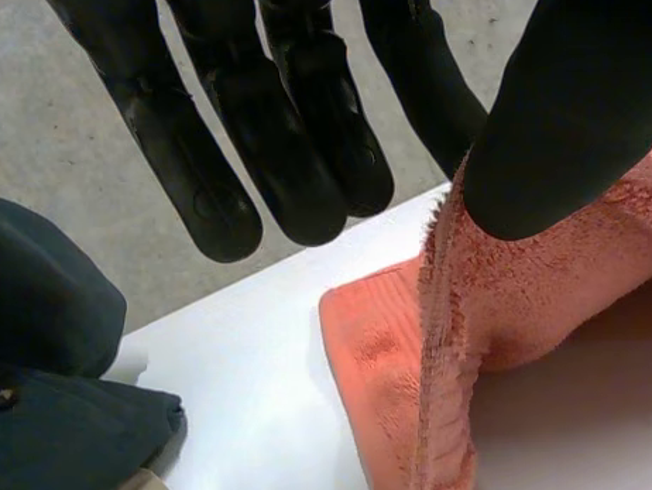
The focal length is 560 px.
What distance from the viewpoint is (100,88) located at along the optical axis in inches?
24.64

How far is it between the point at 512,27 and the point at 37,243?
2.044 ft

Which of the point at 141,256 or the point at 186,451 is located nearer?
the point at 186,451

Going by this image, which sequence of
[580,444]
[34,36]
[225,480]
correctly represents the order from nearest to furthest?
[580,444]
[225,480]
[34,36]

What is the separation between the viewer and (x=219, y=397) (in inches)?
15.28

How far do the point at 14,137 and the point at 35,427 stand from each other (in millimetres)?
445

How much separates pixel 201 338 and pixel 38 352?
18.9cm

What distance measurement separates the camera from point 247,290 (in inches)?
24.47

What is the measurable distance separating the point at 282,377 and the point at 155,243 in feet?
1.14

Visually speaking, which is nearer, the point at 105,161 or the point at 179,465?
the point at 179,465

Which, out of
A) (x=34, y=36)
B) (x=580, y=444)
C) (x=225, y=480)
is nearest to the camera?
(x=580, y=444)

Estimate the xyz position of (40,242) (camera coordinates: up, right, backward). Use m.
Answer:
(0.002, -0.171, -0.347)

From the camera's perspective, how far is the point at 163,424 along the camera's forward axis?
32.7 centimetres

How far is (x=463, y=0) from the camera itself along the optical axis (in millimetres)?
690

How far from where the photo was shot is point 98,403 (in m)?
0.30

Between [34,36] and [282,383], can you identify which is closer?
[282,383]

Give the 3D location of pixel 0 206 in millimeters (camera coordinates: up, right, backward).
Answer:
(22, -187, -335)

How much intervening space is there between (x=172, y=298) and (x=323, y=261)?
0.20m

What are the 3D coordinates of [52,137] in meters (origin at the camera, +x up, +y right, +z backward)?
(0.116, -0.294, -0.626)

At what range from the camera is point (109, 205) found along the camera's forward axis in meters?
0.65

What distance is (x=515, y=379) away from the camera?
0.25 m

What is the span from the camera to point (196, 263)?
0.68 metres

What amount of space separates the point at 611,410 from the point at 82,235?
1.939ft
